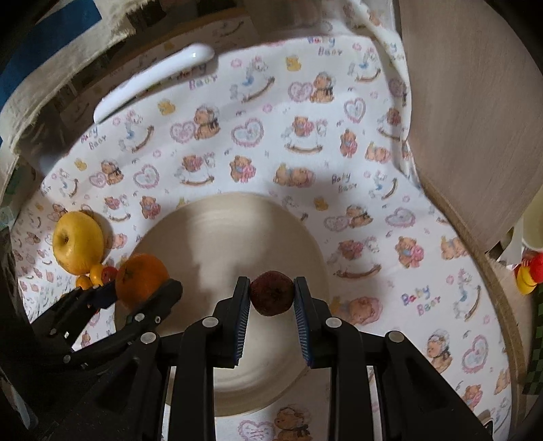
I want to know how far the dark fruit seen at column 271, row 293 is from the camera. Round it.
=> 0.11 metres
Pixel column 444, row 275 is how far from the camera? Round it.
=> 0.14 metres
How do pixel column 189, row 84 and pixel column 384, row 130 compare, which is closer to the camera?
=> pixel column 189, row 84
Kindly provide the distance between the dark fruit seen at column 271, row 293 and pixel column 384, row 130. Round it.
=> 0.25 metres
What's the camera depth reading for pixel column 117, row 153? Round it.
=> 0.18 metres
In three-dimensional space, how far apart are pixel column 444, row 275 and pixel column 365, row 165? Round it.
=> 0.17 metres
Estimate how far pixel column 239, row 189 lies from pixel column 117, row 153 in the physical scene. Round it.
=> 0.16 metres
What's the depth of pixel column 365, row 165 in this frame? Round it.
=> 0.24 metres
